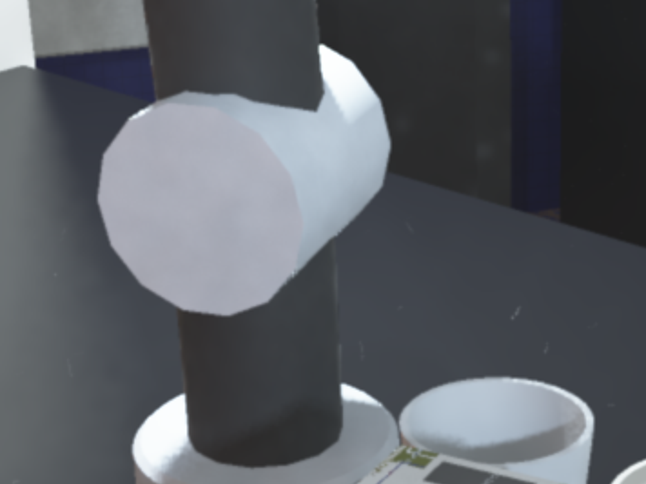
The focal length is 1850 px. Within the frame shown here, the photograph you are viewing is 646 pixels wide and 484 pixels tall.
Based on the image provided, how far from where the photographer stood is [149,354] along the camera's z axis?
3.572ft

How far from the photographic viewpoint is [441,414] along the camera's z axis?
775 millimetres

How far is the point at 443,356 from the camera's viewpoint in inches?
42.07

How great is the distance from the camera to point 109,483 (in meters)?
0.946

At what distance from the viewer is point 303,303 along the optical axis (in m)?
0.858
